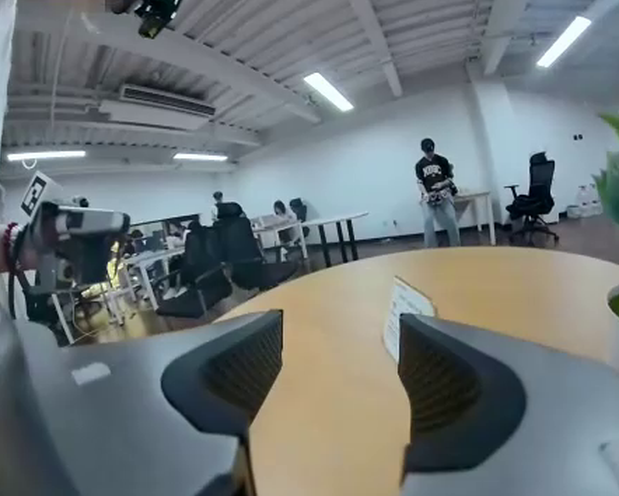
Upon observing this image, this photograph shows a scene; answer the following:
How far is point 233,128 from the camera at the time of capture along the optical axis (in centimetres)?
428.2

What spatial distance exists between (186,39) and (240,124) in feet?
9.063

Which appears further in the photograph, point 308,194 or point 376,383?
point 308,194

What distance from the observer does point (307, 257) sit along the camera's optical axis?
422.5 cm

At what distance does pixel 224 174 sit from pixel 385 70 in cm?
491.6

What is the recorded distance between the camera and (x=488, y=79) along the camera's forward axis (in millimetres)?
2058

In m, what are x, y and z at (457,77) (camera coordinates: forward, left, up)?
(2.418, -2.557, 2.970)

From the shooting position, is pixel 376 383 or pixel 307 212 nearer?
pixel 376 383

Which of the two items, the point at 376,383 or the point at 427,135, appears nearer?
the point at 376,383

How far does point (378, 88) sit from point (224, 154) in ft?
12.499

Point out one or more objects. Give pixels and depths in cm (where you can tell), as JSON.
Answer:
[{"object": "person", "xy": [436, 189], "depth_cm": 231.2}, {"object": "card stand", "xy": [404, 311]}]

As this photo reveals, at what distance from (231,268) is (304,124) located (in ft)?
11.999

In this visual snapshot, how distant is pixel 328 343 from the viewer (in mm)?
410

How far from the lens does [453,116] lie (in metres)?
2.714

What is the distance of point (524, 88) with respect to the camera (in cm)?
185.0

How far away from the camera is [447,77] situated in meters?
2.505

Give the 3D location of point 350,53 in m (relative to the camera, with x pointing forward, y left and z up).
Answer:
(2.231, -0.505, 2.767)

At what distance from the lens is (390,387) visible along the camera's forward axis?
10.86 inches
